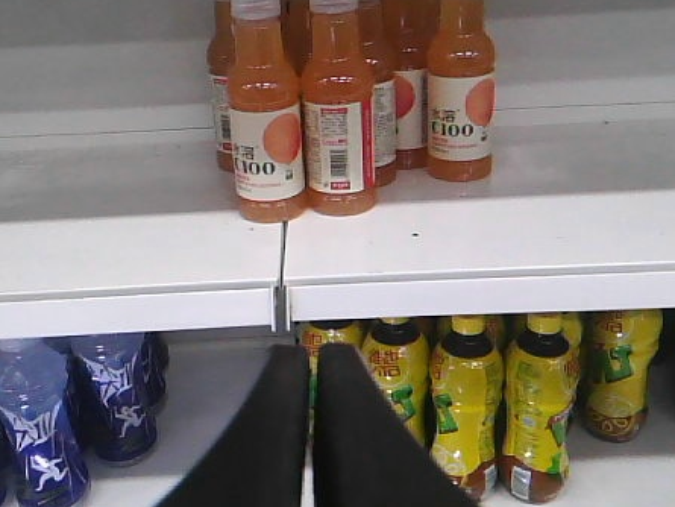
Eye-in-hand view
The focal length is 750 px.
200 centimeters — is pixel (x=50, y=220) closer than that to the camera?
Yes.

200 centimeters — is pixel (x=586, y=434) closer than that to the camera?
Yes.

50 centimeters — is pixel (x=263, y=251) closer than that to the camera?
No.

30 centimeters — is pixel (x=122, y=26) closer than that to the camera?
No.

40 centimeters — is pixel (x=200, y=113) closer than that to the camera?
No.

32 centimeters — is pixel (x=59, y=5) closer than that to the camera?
No.

